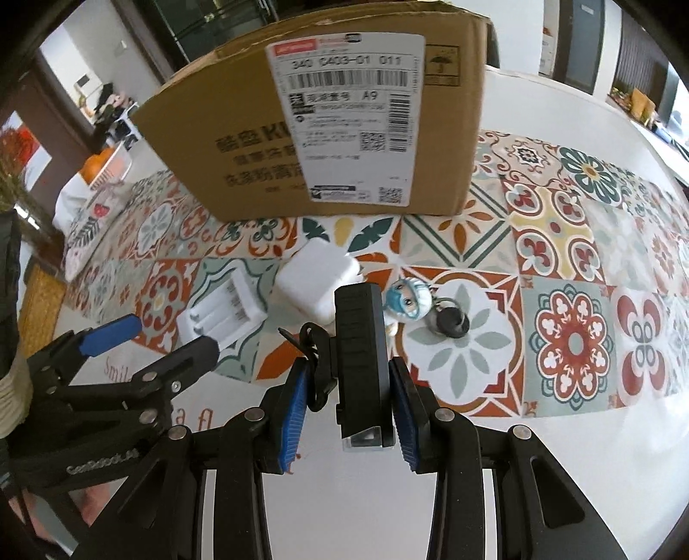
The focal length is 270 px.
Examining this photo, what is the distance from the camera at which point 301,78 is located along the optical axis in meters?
0.099

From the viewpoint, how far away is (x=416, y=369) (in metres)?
0.156

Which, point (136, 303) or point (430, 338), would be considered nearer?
point (430, 338)

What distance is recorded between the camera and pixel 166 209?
29.7 centimetres

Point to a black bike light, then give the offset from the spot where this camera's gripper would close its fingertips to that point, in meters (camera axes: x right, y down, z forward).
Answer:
(359,357), offset (0.003, -0.013, -0.026)

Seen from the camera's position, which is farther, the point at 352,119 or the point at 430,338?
the point at 430,338

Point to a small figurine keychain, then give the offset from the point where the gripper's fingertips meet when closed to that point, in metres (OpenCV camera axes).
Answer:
(409, 301), offset (0.034, -0.034, 0.019)

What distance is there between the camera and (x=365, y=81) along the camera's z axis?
0.099 m

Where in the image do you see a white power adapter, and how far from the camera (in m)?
[316,278], 0.161 m

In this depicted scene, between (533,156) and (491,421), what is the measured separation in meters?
0.265

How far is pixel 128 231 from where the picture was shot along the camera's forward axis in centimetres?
31.0

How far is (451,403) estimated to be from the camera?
14.3cm

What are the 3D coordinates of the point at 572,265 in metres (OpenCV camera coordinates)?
(0.179, -0.025, 0.155)

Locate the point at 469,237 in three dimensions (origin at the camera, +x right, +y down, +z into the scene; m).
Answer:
(0.092, -0.045, 0.183)

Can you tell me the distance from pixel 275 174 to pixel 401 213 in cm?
10.1

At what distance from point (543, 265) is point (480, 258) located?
54mm

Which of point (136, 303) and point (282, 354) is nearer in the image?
point (282, 354)

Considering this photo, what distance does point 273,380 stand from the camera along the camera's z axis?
0.563 feet

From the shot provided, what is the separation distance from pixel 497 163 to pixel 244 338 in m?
0.280

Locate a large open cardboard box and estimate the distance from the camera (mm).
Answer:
(327, 129), 131 mm

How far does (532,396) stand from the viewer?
5.14 inches
